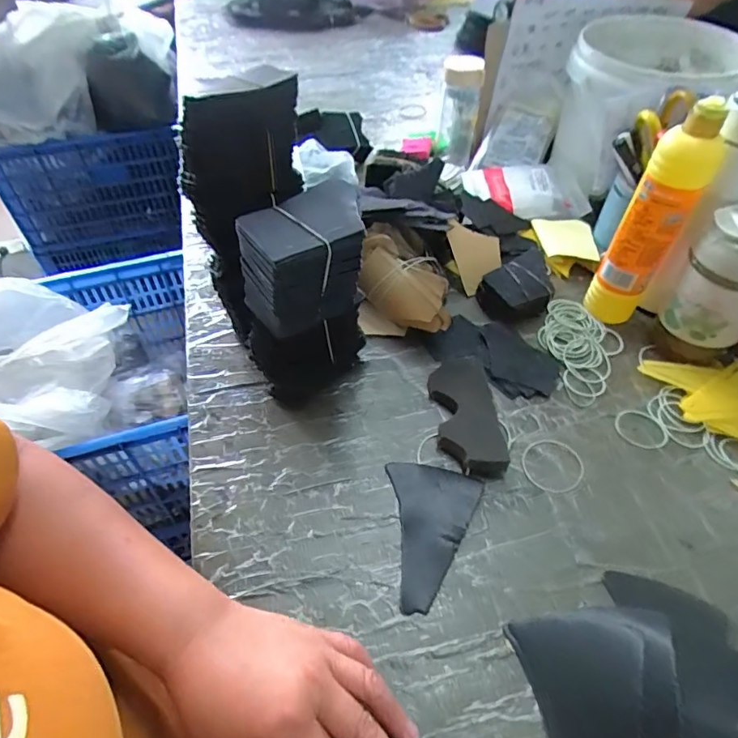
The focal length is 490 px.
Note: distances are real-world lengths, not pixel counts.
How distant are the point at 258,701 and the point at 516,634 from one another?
0.19m

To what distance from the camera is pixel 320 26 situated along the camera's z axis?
123.0cm

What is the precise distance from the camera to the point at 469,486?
0.44 meters

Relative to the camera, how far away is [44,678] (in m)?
0.22

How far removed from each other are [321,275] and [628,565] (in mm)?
334

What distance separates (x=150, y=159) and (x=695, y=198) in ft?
4.21

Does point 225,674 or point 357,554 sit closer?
point 225,674

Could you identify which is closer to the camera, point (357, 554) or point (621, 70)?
point (357, 554)

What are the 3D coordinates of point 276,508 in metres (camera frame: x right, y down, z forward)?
(-0.080, 0.119, 0.422)

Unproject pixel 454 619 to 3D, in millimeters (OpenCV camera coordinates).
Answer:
(63, 186, 374)

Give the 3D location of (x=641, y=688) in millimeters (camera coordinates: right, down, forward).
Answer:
(174, 205, 327)

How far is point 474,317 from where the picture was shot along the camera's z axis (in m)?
0.58

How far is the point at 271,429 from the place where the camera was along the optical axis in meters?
0.48

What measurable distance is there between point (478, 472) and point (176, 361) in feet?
2.45

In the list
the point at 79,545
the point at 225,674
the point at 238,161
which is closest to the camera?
the point at 225,674

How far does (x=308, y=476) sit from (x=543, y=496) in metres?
0.21

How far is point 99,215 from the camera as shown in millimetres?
1358

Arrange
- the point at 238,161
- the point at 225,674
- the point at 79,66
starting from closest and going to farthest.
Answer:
the point at 225,674 < the point at 238,161 < the point at 79,66

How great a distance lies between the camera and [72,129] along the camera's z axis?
116.6cm

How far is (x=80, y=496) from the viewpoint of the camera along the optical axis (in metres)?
0.34

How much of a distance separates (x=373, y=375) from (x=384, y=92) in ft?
2.47

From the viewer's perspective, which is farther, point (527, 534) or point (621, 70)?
point (621, 70)

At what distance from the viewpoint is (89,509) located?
13.24 inches
